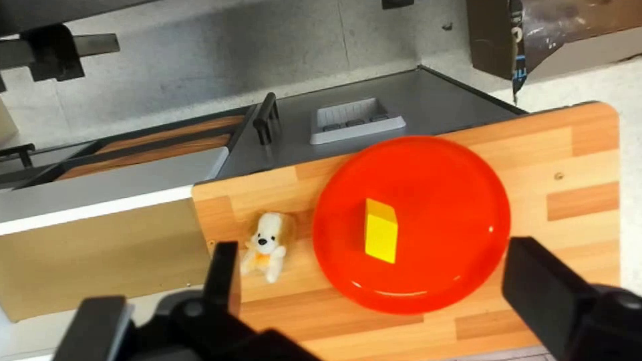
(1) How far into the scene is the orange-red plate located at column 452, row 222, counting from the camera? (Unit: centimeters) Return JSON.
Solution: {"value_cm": 46.6}
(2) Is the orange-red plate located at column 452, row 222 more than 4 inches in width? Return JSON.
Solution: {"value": true}
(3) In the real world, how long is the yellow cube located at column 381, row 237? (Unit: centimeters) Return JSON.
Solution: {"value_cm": 5.3}
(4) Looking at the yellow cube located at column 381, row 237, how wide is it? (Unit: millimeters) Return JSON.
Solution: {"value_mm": 28}
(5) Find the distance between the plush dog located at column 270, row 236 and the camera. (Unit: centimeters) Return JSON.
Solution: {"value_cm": 45.8}
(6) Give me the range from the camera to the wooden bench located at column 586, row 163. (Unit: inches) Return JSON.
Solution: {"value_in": 17.3}
